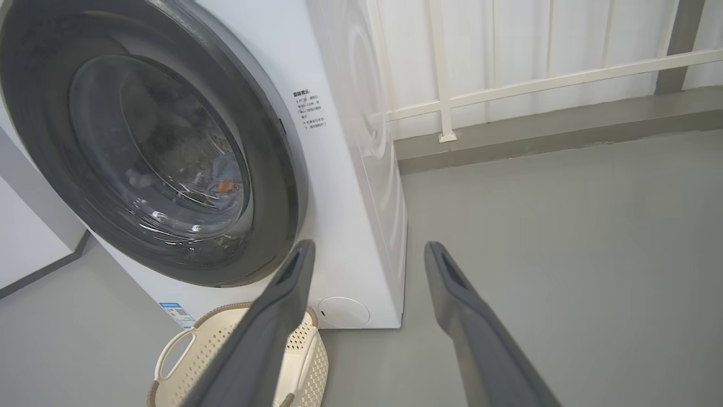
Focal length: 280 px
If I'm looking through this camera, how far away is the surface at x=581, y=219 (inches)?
The camera is 26.3 in from the surface at x=581, y=219.
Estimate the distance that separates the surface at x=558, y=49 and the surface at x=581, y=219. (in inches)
They're about 25.6 in apart.
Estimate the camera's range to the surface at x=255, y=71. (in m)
Estimated at 0.302 m.
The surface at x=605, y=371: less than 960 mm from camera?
Yes.
